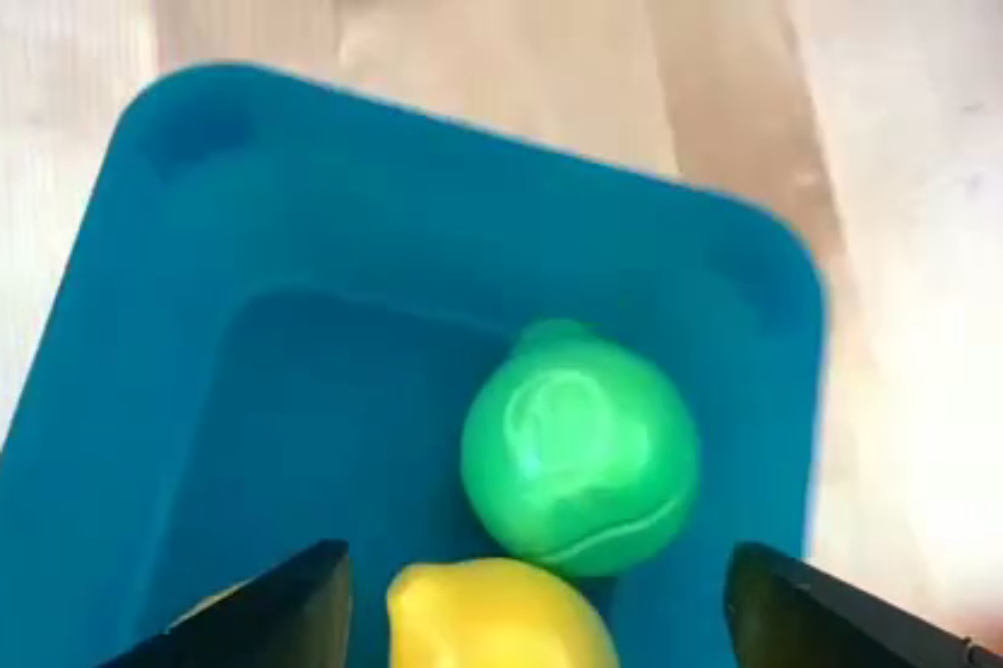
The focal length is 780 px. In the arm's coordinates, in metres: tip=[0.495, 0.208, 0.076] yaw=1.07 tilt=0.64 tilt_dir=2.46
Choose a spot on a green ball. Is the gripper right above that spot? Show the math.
Green ball: at (578, 450)
Going straight down, the gripper lands at: (503, 596)
Gap right in the image ~ 0.014 m
Gap up in the image ~ 0.027 m
Image right, in the arm's axes = (cos(yaw), sin(yaw)) = (cos(1.07), sin(1.07)) = (0.480, 0.877)
Image up, in the arm's axes = (-sin(yaw), cos(yaw)) = (-0.877, 0.480)
Move = gap right * image right + gap up * image up = 0.014 * (0.480, 0.877) + 0.027 * (-0.877, 0.480) = (-0.017, 0.025) m
Goal = tip + move = (0.495, 0.208) + (-0.017, 0.025) = (0.478, 0.233) m
Distance to move = sqrt((-0.017)**2 + 0.025**2) = 0.030 m
Lined up (within 0.02 m)? 0.030 >= 0.02, so no
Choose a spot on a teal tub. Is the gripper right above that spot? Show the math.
Teal tub: at (131, 409)
Going straight down, the gripper lands at: (503, 596)
Gap right in the image ~ -0.070 m
Gap up in the image ~ 0.035 m
Image right, in the arm's axes = (cos(yaw), sin(yaw)) = (cos(1.07), sin(1.07)) = (0.480, 0.877)
Image up, in the arm's axes = (-sin(yaw), cos(yaw)) = (-0.877, 0.480)
Move = gap right * image right + gap up * image up = -0.070 * (0.480, 0.877) + 0.035 * (-0.877, 0.480) = (-0.064, -0.045) m
Goal = tip + move = (0.495, 0.208) + (-0.064, -0.045) = (0.431, 0.163) m
Distance to move = sqrt((-0.064)**2 + (-0.045)**2) = 0.078 m
Lined up (within 0.02 m)? 0.078 >= 0.02, so no
